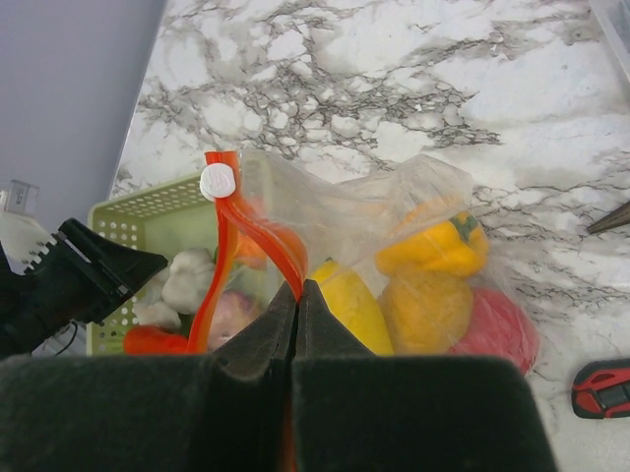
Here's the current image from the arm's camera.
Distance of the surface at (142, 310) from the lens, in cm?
47.0 cm
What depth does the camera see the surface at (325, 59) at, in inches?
18.0 in
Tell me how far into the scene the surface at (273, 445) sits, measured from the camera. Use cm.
6.2 cm
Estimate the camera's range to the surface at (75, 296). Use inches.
14.4 in
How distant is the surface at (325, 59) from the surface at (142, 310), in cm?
37.5 cm
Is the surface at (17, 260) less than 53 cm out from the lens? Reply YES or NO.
YES
